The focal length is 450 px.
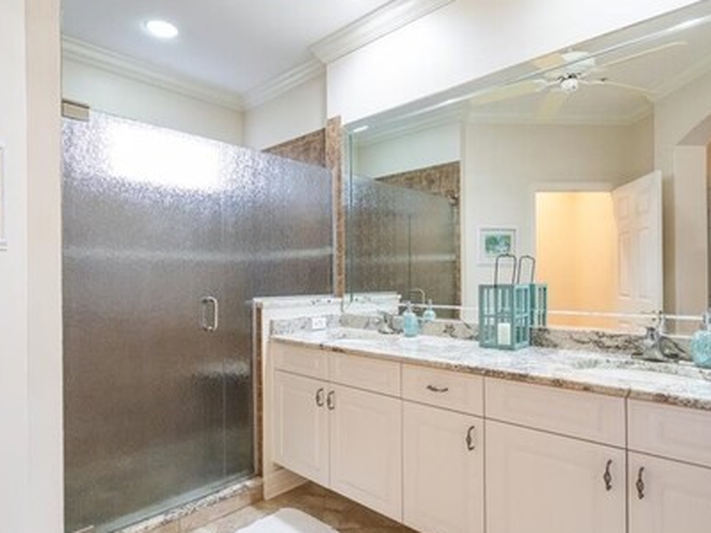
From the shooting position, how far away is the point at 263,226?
2.63m

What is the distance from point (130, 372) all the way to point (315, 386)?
852 mm

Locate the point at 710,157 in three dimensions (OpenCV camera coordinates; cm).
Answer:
(130, -40, 158)

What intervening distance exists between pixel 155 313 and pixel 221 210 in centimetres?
63

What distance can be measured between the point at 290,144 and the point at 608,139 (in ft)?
7.16

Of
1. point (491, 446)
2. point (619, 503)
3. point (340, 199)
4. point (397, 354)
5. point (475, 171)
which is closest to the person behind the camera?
point (619, 503)

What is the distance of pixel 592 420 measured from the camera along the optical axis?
4.23 ft

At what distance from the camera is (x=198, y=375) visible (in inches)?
91.8

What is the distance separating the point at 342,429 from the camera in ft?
6.72

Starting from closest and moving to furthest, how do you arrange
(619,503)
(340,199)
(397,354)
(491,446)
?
(619,503)
(491,446)
(397,354)
(340,199)

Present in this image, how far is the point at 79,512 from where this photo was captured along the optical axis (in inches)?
75.9

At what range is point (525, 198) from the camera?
2.06 m

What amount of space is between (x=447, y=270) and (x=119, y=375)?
1.65 m

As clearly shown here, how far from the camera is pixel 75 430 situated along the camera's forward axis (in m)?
1.92

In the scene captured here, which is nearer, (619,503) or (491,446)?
(619,503)

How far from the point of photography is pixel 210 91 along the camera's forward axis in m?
3.64

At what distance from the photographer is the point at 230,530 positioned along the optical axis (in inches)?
83.5

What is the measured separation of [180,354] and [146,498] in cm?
68

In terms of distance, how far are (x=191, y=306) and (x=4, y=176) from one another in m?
0.95

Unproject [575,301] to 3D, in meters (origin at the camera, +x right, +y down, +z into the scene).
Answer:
(0.97, 0.15, 1.91)

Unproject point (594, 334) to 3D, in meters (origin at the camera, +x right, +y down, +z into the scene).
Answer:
(1.01, 0.29, 1.83)

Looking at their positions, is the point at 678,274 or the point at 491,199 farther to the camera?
the point at 491,199
